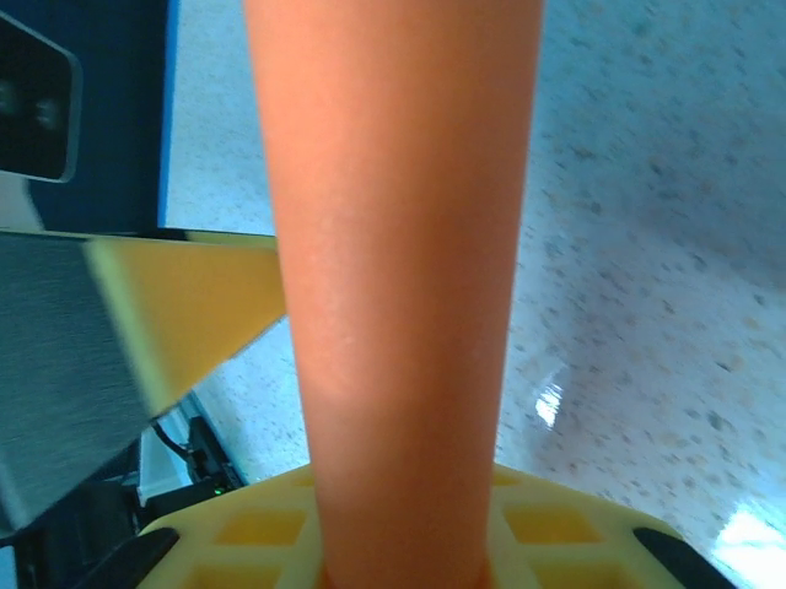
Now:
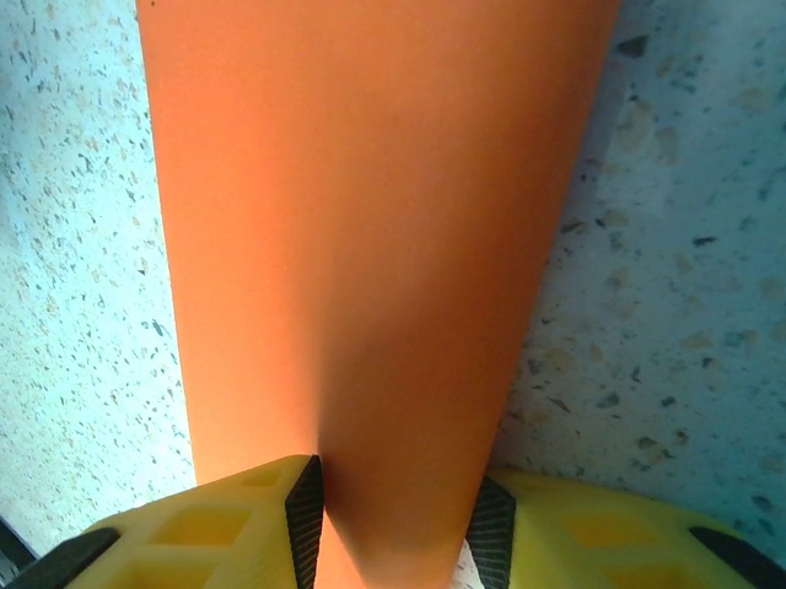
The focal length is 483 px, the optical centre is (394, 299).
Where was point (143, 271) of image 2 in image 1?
[727, 367]
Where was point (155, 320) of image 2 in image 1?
[713, 413]
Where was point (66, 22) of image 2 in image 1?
[759, 153]
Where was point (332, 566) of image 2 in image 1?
out of view
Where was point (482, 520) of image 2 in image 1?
on the gripper
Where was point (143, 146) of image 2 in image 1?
out of view
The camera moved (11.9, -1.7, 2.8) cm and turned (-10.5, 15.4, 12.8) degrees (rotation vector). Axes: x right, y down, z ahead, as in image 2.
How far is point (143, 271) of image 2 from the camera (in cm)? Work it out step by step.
Same point in image 1: (727, 367)
Lens distortion: small
With the camera's turn undone = (727, 367) rotated by (10.5, -15.4, -12.8) degrees = (560, 223)
Disparity in x = 560 - 143 = 417 px
Pixels from centre = 560 - 394 = 166 px
Depth = (focal length · move right - pixels from centre · move ahead) / disparity = (483 · 11.9 - 166 · 2.8) / 417 = (5747.7 - 464.8) / 417 = 5282.9 / 417 = 12.7 cm
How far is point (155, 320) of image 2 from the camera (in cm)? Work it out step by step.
Same point in image 1: (713, 413)
Lens distortion: small
With the camera's turn undone = (713, 413) rotated by (10.5, -15.4, -12.8) degrees = (554, 265)
Disparity in x = 554 - 155 = 399 px
Pixels from centre = 554 - 394 = 160 px
Depth = (focal length · move right - pixels from centre · move ahead) / disparity = (483 · 11.9 - 160 · 2.8) / 399 = (5747.7 - 448) / 399 = 5299.7 / 399 = 13.3 cm
